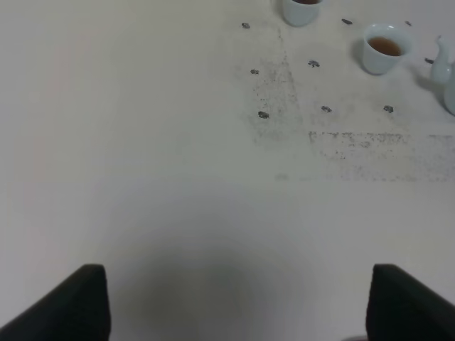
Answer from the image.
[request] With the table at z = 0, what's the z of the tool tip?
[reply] 8.6 inches
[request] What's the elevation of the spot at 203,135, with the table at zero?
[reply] 0.0 inches
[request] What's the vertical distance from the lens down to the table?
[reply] 13.3 inches
